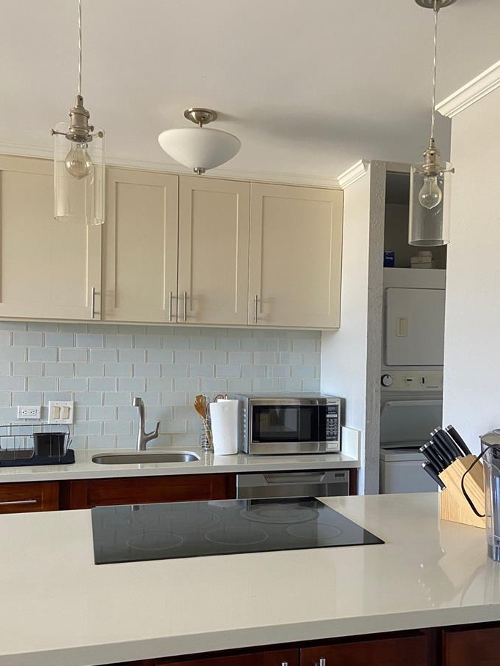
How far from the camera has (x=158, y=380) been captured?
342 centimetres

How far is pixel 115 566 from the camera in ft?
4.55

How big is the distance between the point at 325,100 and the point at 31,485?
1944mm

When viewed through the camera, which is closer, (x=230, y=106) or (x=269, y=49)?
(x=269, y=49)

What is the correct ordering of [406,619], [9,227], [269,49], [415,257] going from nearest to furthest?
[406,619], [269,49], [9,227], [415,257]

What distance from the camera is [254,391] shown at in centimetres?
355

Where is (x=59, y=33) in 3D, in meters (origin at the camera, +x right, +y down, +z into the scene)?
(-0.54, -0.85, 1.89)

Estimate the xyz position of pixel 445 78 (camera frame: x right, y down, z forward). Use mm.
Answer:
(646, -836, 2109)

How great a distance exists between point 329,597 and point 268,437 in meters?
1.91

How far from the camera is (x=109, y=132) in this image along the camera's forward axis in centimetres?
272

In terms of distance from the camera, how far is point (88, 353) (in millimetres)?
3335

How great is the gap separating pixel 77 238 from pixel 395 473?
190cm

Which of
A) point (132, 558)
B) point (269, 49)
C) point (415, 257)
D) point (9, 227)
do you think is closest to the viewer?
point (132, 558)

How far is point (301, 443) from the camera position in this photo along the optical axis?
10.5 feet

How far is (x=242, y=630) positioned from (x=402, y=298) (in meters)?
2.31

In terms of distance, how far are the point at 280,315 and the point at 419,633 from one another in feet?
7.13

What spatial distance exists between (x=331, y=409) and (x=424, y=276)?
83 centimetres

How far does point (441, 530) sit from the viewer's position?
1.73 metres

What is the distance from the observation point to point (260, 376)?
3.58m

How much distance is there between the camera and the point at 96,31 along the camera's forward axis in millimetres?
1863

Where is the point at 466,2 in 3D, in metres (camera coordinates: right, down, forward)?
(0.56, -0.85, 1.66)

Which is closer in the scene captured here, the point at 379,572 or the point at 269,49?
the point at 379,572

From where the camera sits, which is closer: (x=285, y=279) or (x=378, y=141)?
(x=378, y=141)
